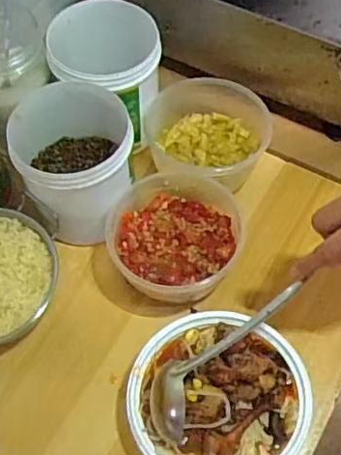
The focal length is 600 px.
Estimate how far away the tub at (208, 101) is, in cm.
63.6
